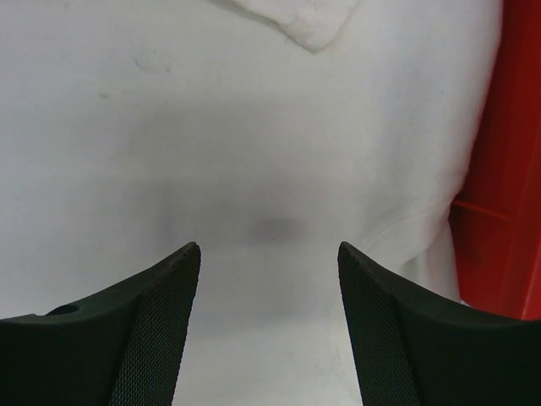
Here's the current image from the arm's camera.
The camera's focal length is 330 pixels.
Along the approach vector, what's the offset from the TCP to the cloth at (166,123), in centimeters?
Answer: 6 centimeters
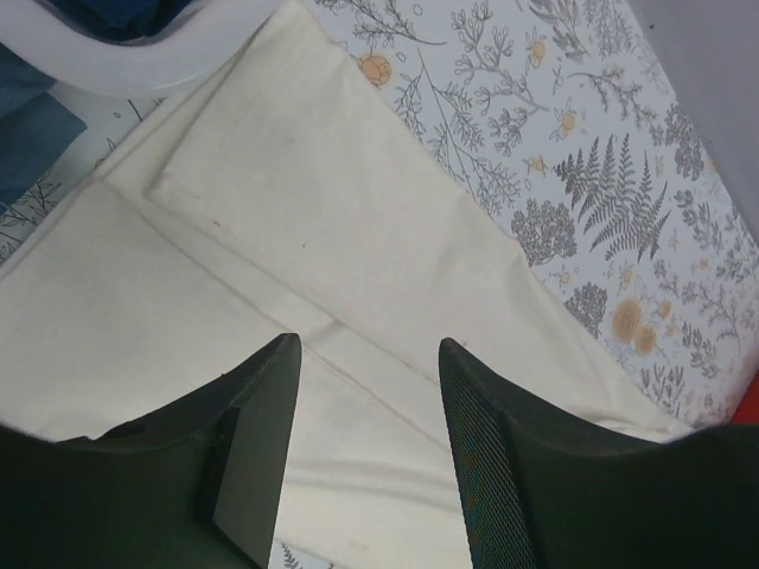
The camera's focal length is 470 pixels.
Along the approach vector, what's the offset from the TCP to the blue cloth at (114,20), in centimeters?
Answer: 8 centimeters
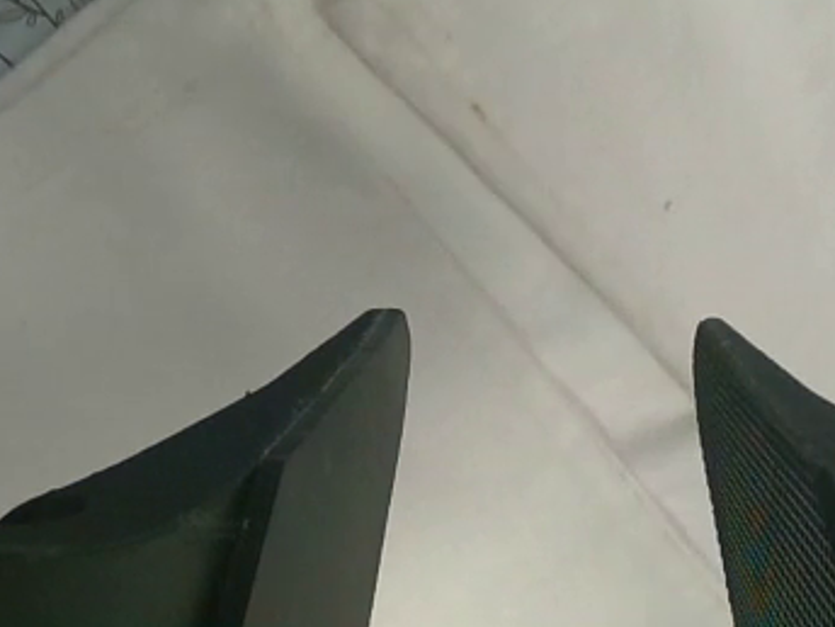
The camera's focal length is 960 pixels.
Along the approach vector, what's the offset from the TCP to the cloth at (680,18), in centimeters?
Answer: 9 centimeters
